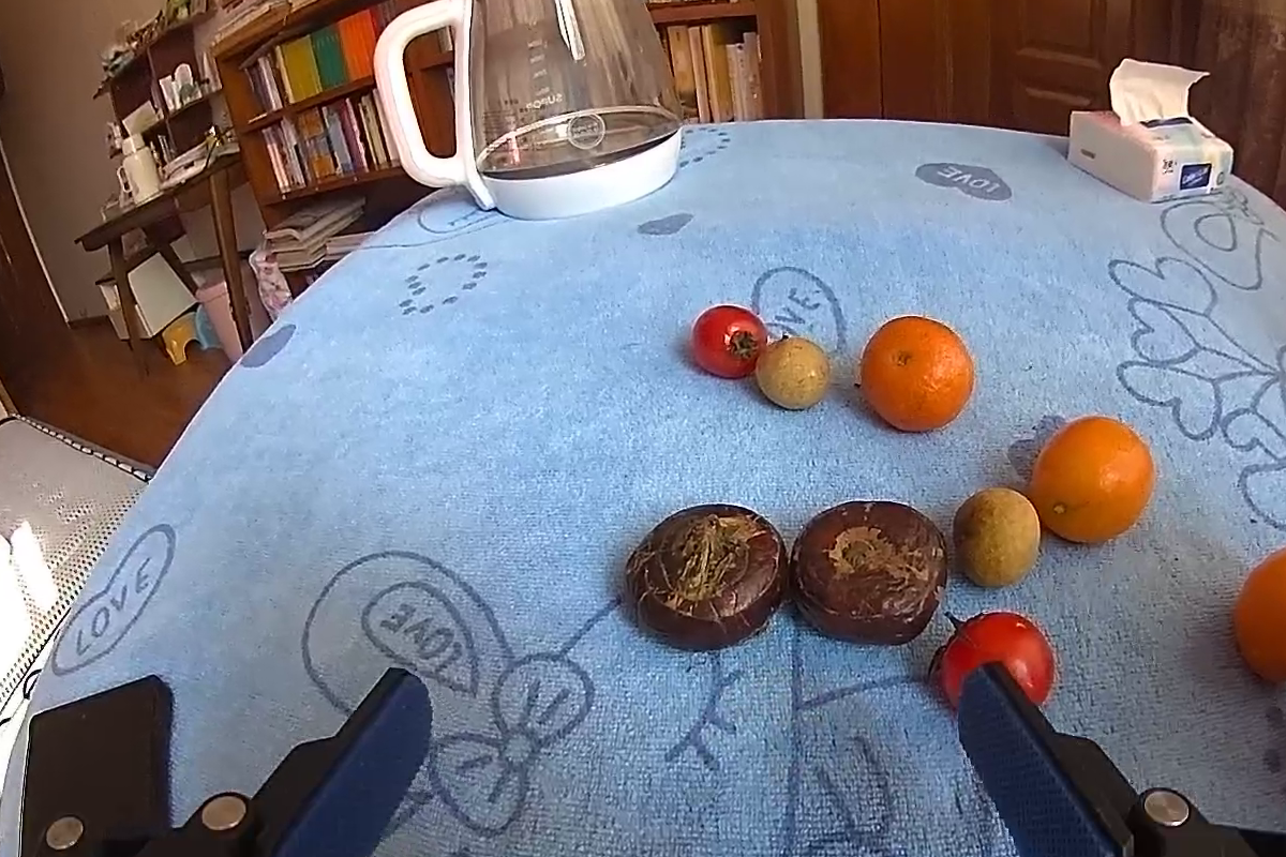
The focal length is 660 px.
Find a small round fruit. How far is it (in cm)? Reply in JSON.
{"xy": [792, 372], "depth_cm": 22.4}
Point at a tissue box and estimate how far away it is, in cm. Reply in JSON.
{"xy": [1149, 146], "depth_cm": 34.3}
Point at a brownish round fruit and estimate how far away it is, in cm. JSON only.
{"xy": [996, 537], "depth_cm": 16.1}
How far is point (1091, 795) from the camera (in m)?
0.07
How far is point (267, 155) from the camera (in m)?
1.54
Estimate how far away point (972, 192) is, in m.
0.38
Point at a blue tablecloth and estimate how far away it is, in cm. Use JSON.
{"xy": [508, 441], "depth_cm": 23.6}
